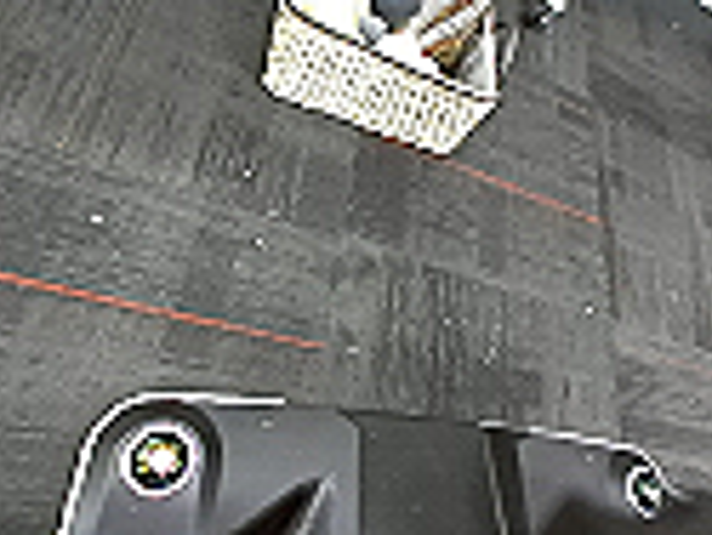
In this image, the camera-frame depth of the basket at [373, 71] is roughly 86.9 cm.
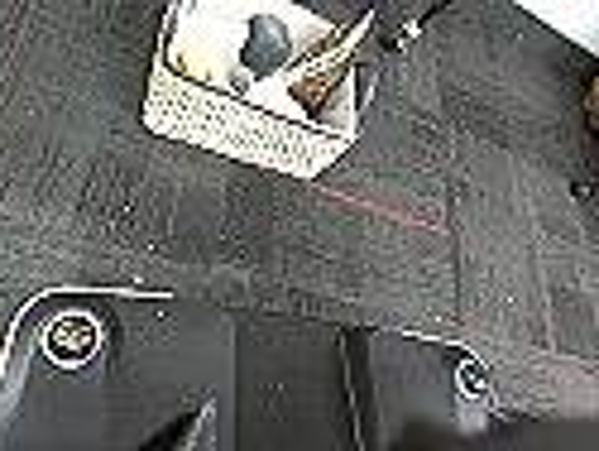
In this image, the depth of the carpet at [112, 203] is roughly 74.1 cm.
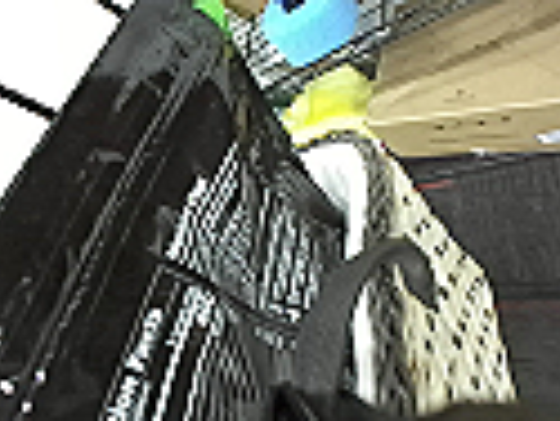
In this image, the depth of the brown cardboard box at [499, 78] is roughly 55.8 cm.
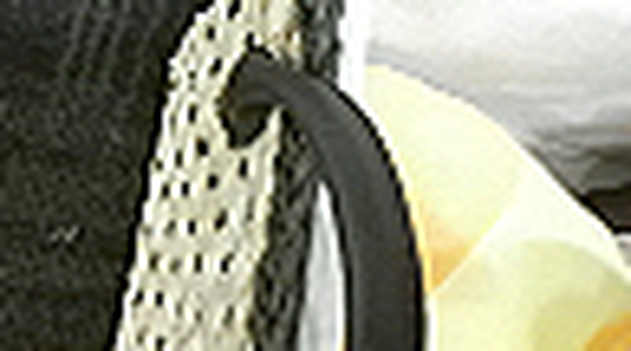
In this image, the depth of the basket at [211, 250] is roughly 19.7 cm.
